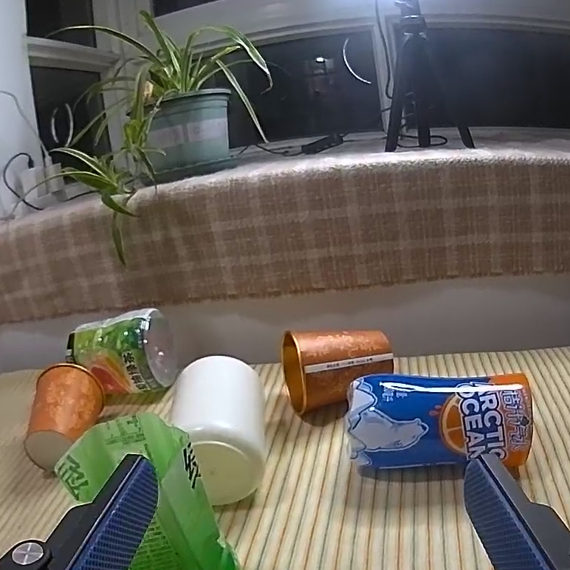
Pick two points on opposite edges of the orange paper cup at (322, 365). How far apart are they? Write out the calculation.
True size ≈ 10.0 cm
Endpoints: (284, 375), (390, 349)
Size in pixels = √((390 - 284)² + (375 - 349)²) = 109 px
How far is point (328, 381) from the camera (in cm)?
36.3
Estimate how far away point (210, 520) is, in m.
0.194
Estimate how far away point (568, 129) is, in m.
1.030
